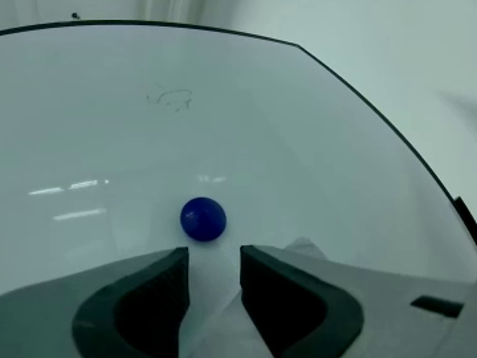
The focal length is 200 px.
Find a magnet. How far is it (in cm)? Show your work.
Position in the image: (202, 219)
Endpoints: (180, 220), (225, 220)
Span in the image = 225 - 180 = 45 px
Physical span ≈ 2.8 cm
Distance from the camera = focal length · physical span / span in the image = 200 · 2.8 / 45 = 12.4 cm
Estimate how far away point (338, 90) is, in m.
0.379
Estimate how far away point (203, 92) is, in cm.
23.1
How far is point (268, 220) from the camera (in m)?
0.141
